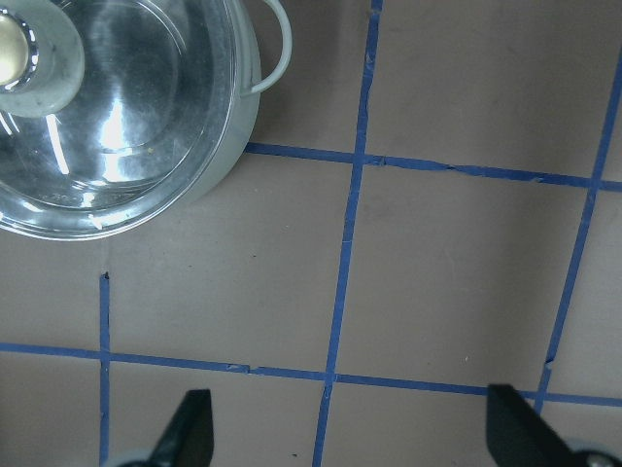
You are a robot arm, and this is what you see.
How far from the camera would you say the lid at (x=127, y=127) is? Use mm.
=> Looks like 384 millimeters.
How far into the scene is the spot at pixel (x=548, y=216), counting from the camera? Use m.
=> Roughly 0.457 meters from the viewpoint.
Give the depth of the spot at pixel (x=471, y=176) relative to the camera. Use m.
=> Roughly 0.448 meters from the viewpoint.
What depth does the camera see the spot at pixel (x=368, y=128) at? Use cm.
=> 43.8 centimeters from the camera.
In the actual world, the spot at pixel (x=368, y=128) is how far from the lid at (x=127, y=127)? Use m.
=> Roughly 0.218 meters.
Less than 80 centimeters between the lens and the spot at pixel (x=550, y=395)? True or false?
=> true
